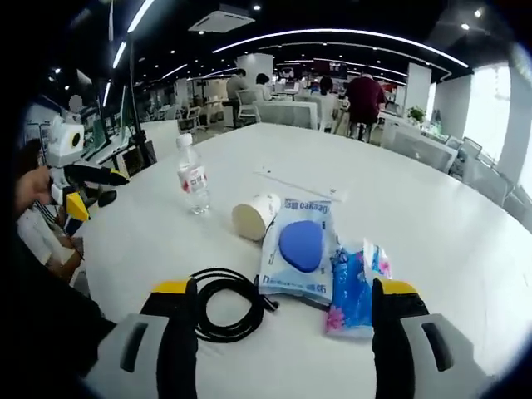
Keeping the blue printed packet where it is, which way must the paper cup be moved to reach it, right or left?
right
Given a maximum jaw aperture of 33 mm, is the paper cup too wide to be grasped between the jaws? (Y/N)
Y
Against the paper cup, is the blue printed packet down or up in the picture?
down
